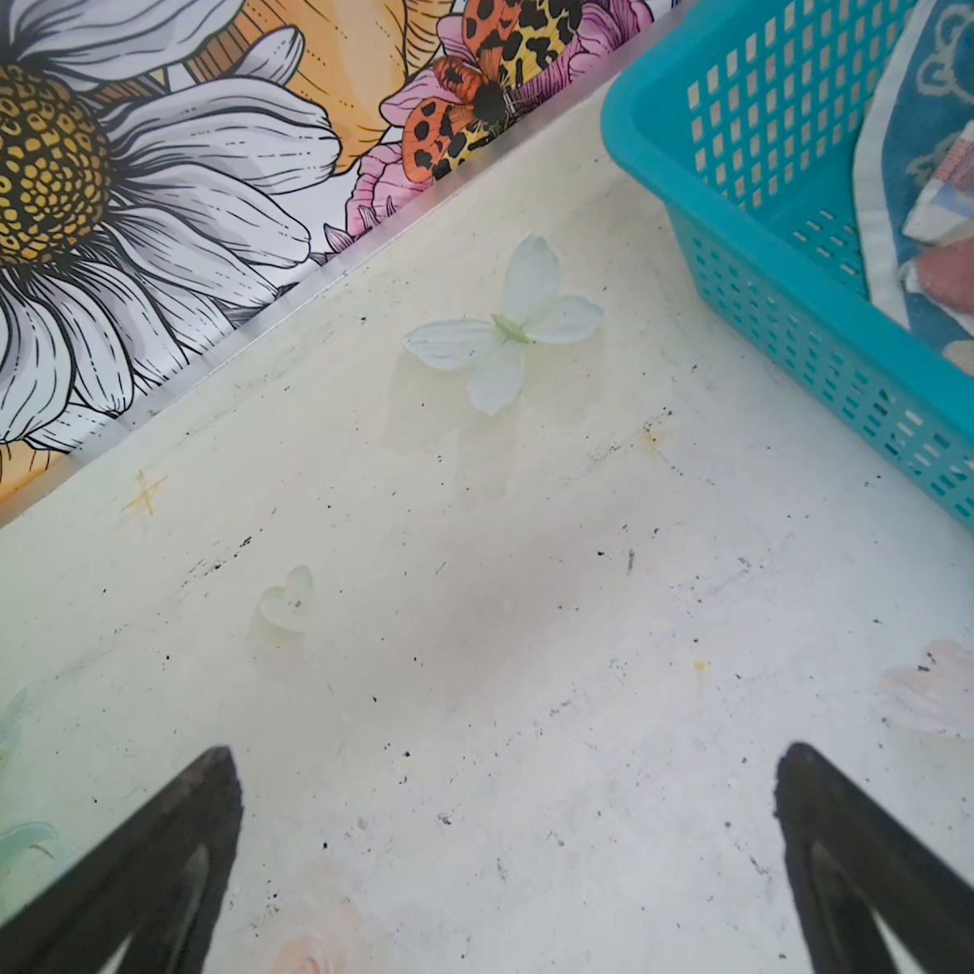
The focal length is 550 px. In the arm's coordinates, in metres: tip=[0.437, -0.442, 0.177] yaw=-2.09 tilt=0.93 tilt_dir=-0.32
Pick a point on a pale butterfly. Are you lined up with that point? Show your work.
Pale butterfly: pixel (467, 342)
Going straight down, the gripper lands at: (600, 760)
Offset right in the picture ≈ -0.061 m
Offset up in the picture ≈ 0.207 m
Picture right, in the arm's axes = (cos(yaw), sin(yaw)) = (cos(-2.09), sin(-2.09)) = (-0.496, -0.868)
Picture up, in the arm's axes = (-sin(yaw), cos(yaw)) = (0.868, -0.496)
Move = offset right · picture right + offset up · picture up = -0.061 · (-0.496, -0.868) + 0.207 · (0.868, -0.496) = (0.210, -0.050) m
Goal = tip + move = (0.437, -0.442) + (0.210, -0.050) = (0.647, -0.492) m
Length of the move = √(0.210² + (-0.050)²) = 0.216 m
Lined up (within 0.02 m)? 0.216 ≥ 0.02, so no
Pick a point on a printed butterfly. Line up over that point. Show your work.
Printed butterfly: pixel (510, 35)
Going straight down, the gripper lands at: (600, 760)
Offset right in the picture ≈ -0.021 m
Offset up in the picture ≈ 0.401 m
Picture right, in the arm's axes = (cos(yaw), sin(yaw)) = (cos(-2.09), sin(-2.09)) = (-0.496, -0.868)
Picture up, in the arm's axes = (-sin(yaw), cos(yaw)) = (0.868, -0.496)
Move = offset right · picture right + offset up · picture up = -0.021 · (-0.496, -0.868) + 0.401 · (0.868, -0.496) = (0.358, -0.181) m
Goal = tip + move = (0.437, -0.442) + (0.358, -0.181) = (0.795, -0.623) m
Length of the move = √(0.358² + (-0.181)²) = 0.401 m
Already lined up (within 0.02 m)? 0.401 ≥ 0.02, so no
